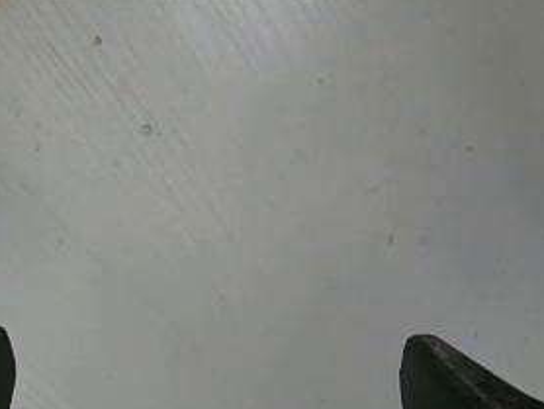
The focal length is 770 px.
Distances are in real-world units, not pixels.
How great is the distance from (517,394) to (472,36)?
25.8 centimetres

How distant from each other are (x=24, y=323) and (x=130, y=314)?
3.9 centimetres

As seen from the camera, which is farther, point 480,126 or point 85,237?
point 480,126

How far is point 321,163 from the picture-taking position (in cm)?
30.8

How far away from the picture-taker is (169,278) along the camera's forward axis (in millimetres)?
284

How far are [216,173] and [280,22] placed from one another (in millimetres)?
59

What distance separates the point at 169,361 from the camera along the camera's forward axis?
29.1cm

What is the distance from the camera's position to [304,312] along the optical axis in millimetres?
320

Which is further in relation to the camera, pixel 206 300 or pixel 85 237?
pixel 206 300

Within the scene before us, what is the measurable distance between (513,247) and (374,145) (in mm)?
105

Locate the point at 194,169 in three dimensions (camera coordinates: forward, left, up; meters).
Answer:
(0.279, 0.028, 0.012)

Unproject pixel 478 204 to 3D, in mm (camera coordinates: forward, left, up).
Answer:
(359, -94, 0)

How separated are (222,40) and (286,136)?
0.045 metres

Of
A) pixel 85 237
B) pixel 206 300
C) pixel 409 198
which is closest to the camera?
pixel 85 237

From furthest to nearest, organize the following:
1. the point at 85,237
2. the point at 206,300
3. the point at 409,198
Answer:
the point at 409,198, the point at 206,300, the point at 85,237

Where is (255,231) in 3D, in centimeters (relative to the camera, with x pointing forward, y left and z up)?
(29.9, 0.7, -1.1)

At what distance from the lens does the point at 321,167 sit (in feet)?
1.012

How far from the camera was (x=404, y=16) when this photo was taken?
31.2 centimetres

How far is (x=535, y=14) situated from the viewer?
34.9 centimetres

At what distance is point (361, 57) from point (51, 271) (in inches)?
5.65

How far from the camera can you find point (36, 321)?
10.24 inches

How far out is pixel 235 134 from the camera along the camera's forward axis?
28.5 centimetres
